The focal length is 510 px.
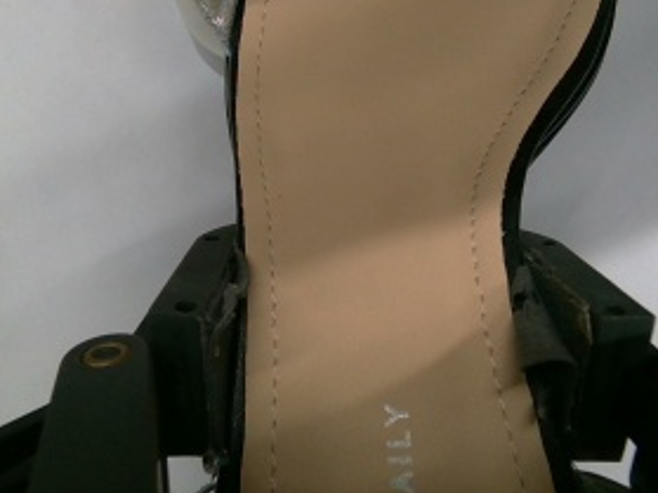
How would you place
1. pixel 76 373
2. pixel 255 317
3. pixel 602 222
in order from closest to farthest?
pixel 76 373 → pixel 255 317 → pixel 602 222

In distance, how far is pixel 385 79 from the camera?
0.095m

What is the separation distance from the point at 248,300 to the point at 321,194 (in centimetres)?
2.3

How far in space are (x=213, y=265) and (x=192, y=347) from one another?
17mm

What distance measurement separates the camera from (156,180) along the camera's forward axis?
0.461 feet

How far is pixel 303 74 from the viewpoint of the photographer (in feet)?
0.314

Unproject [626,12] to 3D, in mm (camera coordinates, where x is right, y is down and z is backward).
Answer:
(84, -66, -142)

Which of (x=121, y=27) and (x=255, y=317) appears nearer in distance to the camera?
(x=255, y=317)

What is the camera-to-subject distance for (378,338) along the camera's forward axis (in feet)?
0.270

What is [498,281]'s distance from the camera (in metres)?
0.084

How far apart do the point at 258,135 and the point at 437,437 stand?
60mm

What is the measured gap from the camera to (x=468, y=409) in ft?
0.252

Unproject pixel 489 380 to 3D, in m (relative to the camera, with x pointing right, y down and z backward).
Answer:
(0.024, 0.021, -0.078)

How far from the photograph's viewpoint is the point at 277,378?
0.265ft

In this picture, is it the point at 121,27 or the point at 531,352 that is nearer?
the point at 531,352

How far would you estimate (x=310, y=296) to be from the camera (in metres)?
0.086

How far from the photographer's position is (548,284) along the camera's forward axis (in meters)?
0.081

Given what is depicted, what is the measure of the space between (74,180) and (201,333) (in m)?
0.093

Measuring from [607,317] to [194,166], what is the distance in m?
0.108

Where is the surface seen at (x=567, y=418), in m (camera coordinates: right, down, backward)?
(0.034, 0.025, -0.074)

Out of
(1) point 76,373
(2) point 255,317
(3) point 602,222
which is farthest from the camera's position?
(3) point 602,222

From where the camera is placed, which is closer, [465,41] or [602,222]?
[465,41]

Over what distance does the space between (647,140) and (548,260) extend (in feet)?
0.259
